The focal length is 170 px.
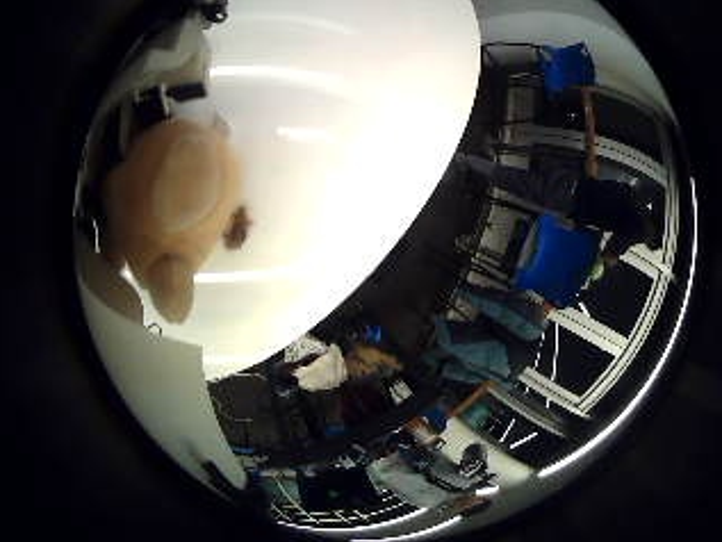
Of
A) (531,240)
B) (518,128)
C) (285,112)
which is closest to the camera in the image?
(285,112)

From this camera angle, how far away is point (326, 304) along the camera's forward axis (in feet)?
0.59

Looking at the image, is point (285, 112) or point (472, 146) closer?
point (285, 112)

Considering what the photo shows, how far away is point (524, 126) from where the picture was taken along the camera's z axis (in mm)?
973

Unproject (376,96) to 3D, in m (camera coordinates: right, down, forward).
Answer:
(0.008, -0.139, 0.093)

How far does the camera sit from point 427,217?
119.6 cm

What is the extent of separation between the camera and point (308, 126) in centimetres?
9.2

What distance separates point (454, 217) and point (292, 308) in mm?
1576

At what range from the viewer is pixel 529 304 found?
0.74 metres

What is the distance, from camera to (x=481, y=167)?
852 millimetres

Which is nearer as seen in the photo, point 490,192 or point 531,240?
point 531,240

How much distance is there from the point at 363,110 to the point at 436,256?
5.058ft

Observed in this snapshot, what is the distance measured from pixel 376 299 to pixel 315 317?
1.19m

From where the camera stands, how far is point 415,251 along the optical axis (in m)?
1.31

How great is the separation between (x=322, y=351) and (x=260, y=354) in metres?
0.91

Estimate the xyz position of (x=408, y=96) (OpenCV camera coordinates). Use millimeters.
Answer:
(40, -155, 99)

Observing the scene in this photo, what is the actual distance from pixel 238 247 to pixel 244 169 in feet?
0.19

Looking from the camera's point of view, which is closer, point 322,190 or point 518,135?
point 322,190

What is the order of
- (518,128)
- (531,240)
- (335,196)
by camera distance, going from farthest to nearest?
(518,128) → (531,240) → (335,196)

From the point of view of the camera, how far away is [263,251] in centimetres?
12.8

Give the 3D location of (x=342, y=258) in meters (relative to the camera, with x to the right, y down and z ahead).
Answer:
(-0.017, -0.011, 0.162)

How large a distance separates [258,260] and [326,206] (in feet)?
0.23

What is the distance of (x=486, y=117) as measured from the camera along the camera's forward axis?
96.5 centimetres
